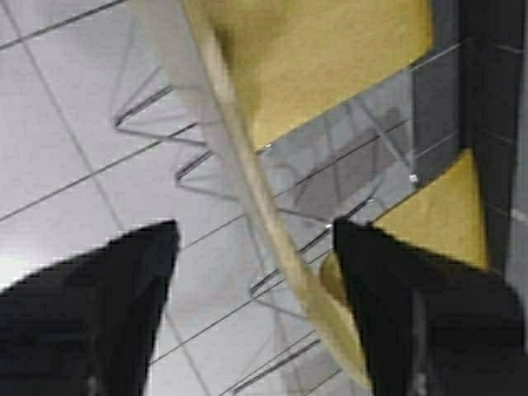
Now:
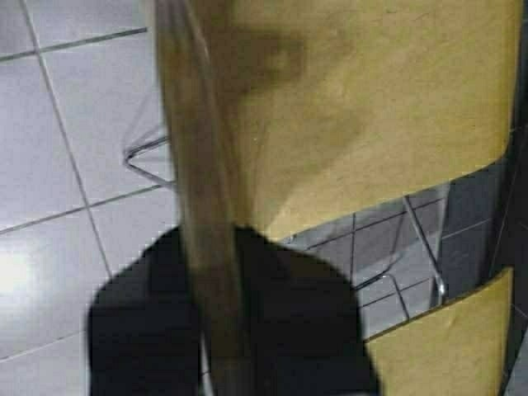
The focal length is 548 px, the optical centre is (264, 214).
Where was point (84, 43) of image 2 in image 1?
[58, 26]
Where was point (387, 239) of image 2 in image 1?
[366, 165]
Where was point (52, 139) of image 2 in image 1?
[49, 118]
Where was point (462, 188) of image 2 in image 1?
[424, 106]
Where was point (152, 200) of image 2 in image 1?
[147, 161]
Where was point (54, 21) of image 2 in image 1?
[31, 10]
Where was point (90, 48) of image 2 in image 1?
[66, 29]
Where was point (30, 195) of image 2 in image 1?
[41, 172]
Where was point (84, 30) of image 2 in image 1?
[58, 15]
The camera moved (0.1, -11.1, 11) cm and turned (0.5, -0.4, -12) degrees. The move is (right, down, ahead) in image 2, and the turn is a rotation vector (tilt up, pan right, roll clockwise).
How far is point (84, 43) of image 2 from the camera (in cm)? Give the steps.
Match in image 1: (58, 26)
Lens distortion: small
Corrected for the turn = (58, 26) rotated by (-0.5, 0.4, 12) degrees = (106, -6)
Disparity in y = -6 − 43 = -49 px
Pixels from centre = -6 − 214 = -220 px
Depth = (focal length × move down − pixels from centre × move ahead) / disparity = (548 × (-11.1) − (-220) × 11) / (-49) = (-6082.8 − (-2420)) / (-49) = -3662.8 / (-49) = 74.8 cm
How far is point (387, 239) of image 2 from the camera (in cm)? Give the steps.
Match in image 1: (366, 165)
Lens distortion: small
Corrected for the turn = (366, 165) rotated by (-0.5, 0.4, 12) degrees = (377, 192)
Disparity in y = 192 − 239 = -47 px
Pixels from centre = 192 − 214 = -22 px
Depth = (focal length × move down − pixels from centre × move ahead) / disparity = (548 × (-11.1) − (-22) × 11) / (-47) = (-6082.8 − (-242)) / (-47) = -5840.8 / (-47) = 124.3 cm
